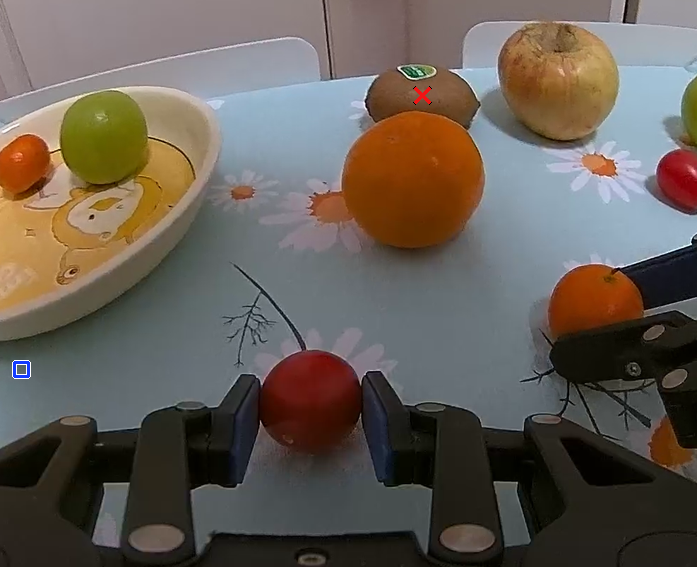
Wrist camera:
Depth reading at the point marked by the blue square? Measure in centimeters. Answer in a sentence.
The point marked by the blue square has a depth from the camera of 19.3 cm.
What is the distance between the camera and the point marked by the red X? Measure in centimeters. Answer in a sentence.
The point marked by the red X has a depth from the camera of 27.2 cm.
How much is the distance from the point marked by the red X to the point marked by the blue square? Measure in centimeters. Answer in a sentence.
From the point marked by the red X to the point marked by the blue square it is 24.2 cm.
